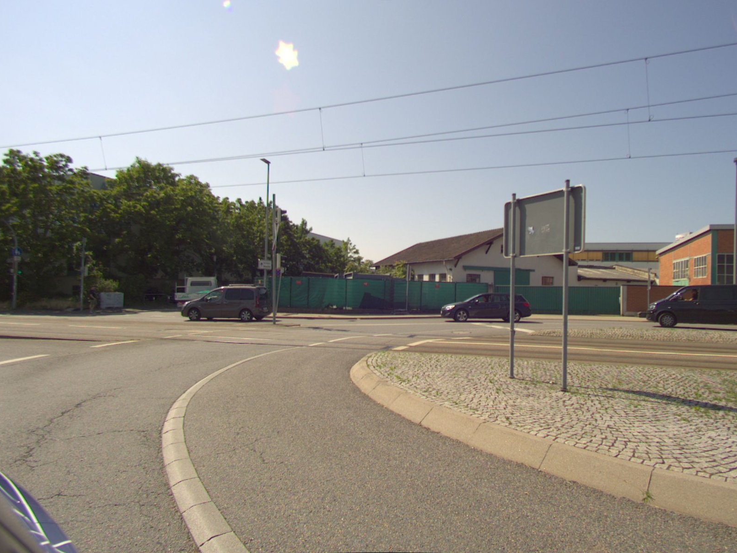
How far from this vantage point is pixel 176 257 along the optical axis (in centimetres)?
4258

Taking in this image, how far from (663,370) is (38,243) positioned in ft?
127

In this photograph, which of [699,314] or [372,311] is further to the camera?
[372,311]

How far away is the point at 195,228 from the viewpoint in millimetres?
38983

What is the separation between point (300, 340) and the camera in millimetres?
14613

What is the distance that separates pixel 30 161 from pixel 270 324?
2497 centimetres

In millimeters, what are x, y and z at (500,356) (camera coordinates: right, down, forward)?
(3325, 1967, 11420)

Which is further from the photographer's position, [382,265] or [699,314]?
[382,265]

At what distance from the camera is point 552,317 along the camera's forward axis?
97.1 feet

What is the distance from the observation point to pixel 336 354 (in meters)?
11.6

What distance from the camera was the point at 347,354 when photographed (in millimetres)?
11777

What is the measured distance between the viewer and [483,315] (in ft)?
75.4

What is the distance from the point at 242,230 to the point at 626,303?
32420 millimetres

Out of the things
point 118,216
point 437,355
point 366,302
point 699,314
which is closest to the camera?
point 437,355

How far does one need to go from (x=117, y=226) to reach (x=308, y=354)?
37107 millimetres

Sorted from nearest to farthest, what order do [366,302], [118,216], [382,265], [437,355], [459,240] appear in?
[437,355] < [366,302] < [118,216] < [459,240] < [382,265]

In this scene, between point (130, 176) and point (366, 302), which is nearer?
point (366, 302)

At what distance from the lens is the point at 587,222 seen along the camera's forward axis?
566cm

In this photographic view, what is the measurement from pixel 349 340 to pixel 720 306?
16.2 meters

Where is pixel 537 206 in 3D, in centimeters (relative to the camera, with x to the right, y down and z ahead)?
(247, -99, 658)

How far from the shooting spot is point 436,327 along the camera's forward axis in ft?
70.2

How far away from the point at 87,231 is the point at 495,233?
34249 mm

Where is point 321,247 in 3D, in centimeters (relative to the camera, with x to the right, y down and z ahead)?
(-731, -453, 7320)
